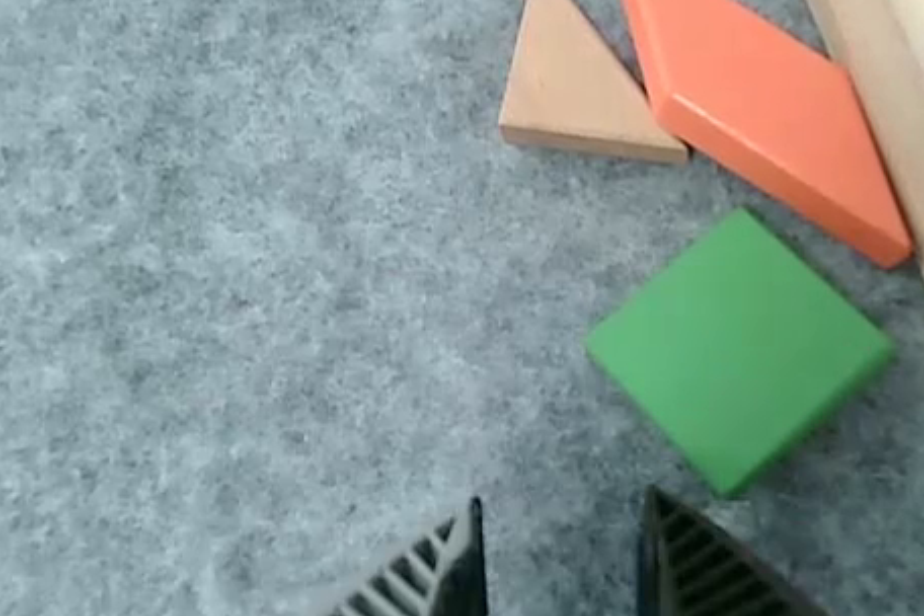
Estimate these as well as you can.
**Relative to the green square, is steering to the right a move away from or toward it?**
toward

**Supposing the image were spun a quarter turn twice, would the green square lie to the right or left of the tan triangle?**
left

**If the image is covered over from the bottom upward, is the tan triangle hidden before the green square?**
no

